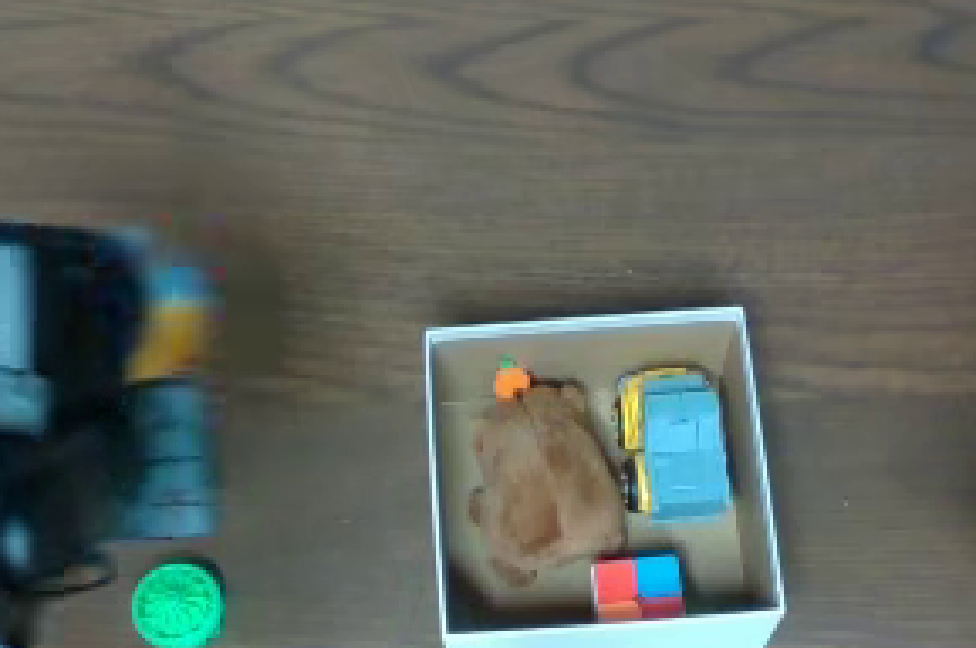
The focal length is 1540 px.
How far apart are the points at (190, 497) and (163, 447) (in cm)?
2.4
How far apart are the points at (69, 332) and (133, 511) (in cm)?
11.8
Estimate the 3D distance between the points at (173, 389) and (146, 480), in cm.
3.9
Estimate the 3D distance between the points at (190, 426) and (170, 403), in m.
0.013
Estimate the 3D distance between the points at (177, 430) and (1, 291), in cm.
13.8
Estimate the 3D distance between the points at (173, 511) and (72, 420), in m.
0.073
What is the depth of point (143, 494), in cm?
64.0
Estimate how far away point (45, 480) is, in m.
0.489
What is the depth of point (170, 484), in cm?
64.3
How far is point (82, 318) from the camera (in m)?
0.546
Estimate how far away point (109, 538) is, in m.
0.649
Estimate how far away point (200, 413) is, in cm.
63.8
